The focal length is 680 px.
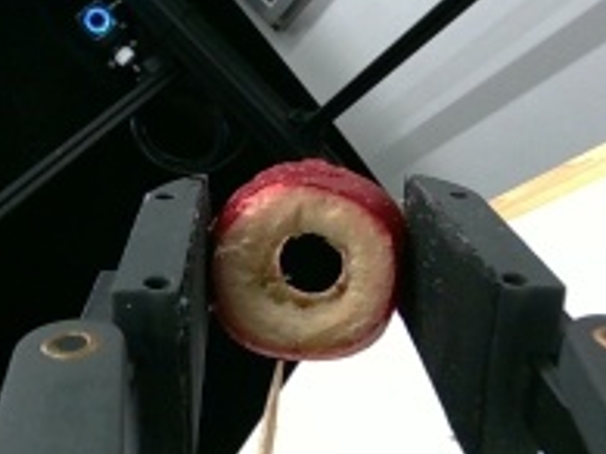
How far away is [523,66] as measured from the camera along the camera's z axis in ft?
4.704

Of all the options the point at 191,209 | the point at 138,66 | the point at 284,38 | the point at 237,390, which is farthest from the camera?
the point at 284,38

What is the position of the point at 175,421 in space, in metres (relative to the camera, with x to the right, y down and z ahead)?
(-0.014, 0.021, 0.075)

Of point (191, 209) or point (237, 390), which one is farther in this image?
point (237, 390)

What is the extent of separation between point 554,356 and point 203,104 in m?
1.446

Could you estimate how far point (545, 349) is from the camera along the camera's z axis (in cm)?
7.6

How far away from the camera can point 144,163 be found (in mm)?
1384

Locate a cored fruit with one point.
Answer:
(309, 262)

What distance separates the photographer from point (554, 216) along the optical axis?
0.424 meters

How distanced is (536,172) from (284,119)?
1.889ft

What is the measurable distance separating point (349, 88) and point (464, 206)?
128.2 centimetres

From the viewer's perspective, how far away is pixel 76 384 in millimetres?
62

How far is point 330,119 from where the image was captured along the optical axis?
4.698ft

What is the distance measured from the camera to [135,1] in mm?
1355

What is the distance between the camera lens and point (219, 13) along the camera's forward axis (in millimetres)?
1475

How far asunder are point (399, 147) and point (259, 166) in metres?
0.389

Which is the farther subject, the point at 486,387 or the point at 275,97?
the point at 275,97

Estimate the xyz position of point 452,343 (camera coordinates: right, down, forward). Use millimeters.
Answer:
(18, 14, 87)
